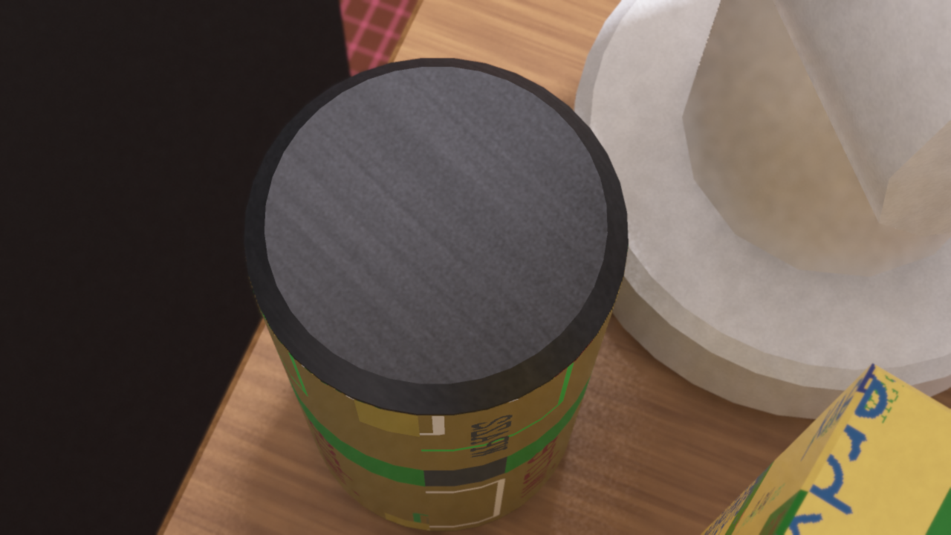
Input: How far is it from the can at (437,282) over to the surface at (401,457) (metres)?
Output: 0.045 m
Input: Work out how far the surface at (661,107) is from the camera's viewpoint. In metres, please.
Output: 0.337 m
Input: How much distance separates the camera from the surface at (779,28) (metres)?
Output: 0.255 m
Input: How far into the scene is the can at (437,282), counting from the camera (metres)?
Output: 0.228 m
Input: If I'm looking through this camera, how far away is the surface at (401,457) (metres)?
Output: 0.258 m
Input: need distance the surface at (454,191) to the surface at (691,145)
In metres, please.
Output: 0.111 m
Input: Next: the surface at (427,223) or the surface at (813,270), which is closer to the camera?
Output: the surface at (427,223)
